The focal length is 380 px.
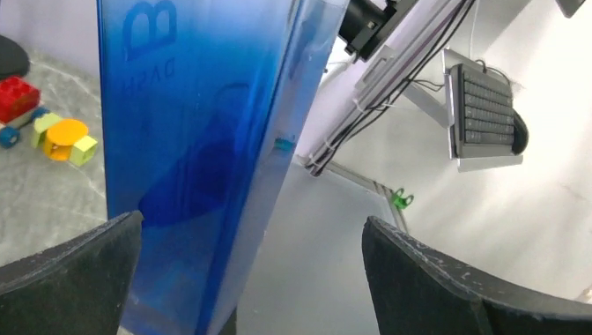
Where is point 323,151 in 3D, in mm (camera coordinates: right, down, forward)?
(60, -36, 867)

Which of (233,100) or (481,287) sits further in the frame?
(233,100)

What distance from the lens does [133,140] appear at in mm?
131

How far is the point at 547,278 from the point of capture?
4.755 feet

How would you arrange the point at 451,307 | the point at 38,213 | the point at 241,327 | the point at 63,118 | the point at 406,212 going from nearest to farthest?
the point at 451,307
the point at 38,213
the point at 241,327
the point at 63,118
the point at 406,212

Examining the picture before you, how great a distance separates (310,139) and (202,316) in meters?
0.711

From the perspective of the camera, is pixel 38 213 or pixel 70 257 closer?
pixel 70 257

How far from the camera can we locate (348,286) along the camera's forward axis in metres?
0.685

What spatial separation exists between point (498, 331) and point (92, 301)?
99 millimetres

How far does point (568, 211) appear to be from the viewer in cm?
122.0

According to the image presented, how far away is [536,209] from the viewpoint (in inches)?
47.20

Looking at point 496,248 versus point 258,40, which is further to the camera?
point 496,248

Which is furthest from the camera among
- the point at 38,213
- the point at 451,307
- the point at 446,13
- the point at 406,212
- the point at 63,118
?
the point at 406,212

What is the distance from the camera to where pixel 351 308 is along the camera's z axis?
0.648 m

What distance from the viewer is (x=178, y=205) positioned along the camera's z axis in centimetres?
14.3

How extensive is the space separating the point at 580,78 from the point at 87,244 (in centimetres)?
110.4

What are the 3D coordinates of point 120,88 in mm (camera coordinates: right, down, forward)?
(-57, -26, 119)

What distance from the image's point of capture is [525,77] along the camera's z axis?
899mm

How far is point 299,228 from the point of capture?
71.9 cm

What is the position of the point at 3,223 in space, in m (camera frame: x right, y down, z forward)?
(-0.337, 0.064, 0.408)

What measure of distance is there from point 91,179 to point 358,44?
407 millimetres

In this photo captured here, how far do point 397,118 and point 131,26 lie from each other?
884 mm

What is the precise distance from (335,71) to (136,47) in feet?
1.363
